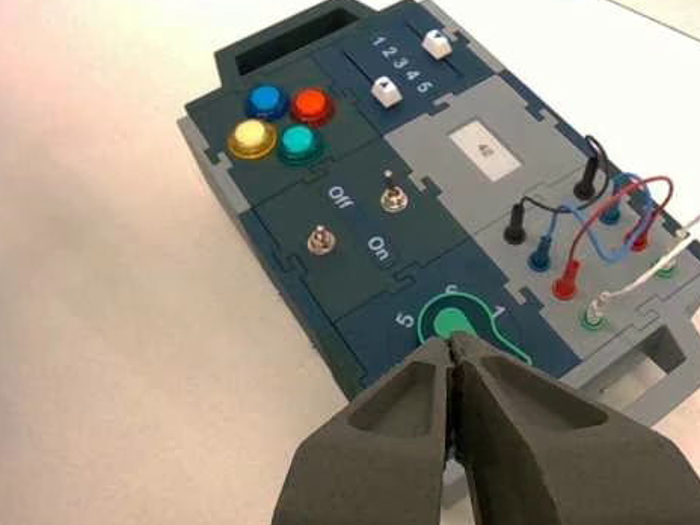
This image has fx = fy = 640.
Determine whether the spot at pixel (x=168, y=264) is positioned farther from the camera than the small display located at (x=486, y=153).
yes
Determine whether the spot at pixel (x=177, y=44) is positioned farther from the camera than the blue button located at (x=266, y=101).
yes
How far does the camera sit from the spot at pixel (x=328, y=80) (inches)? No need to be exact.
Somewhere near 18 inches.
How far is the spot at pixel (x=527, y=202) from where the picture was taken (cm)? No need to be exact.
Close to 40 centimetres.
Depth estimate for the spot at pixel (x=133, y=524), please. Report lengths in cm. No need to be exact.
Looks like 42 centimetres.
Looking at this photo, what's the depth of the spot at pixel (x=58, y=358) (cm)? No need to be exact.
It's 48 centimetres away.
